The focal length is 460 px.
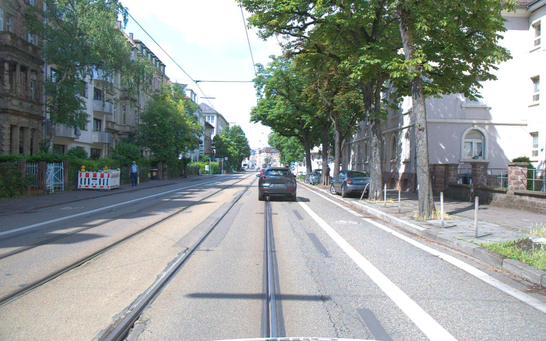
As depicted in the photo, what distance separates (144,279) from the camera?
20.8 feet

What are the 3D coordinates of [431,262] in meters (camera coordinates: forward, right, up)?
(7.98, 2.68, -1.58)

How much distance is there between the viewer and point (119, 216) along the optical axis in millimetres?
14305

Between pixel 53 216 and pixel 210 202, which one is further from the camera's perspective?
pixel 210 202

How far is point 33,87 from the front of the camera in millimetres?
30002

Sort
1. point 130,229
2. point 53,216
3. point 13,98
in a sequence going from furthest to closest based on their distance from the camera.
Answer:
1. point 13,98
2. point 53,216
3. point 130,229

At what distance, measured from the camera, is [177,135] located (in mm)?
58770

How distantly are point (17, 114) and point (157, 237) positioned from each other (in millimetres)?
22100

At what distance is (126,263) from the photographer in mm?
7312

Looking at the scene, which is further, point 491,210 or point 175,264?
point 491,210

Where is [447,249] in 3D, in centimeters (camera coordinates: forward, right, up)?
(947, 350, -160)

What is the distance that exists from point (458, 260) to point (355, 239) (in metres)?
2.65

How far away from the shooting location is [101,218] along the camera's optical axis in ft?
44.6

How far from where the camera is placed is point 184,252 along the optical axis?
826cm

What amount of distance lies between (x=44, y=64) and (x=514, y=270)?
99.5 ft

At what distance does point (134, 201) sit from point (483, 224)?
1425 centimetres

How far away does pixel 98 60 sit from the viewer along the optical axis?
1102 inches

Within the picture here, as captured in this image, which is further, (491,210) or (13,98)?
(13,98)

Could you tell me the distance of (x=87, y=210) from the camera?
52.5ft

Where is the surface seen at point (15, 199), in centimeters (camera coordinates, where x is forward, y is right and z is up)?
(1912, -1091, -127)

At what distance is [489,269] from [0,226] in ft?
37.6

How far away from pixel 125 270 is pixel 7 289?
161cm

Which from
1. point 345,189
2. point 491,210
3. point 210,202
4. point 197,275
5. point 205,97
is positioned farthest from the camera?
point 205,97
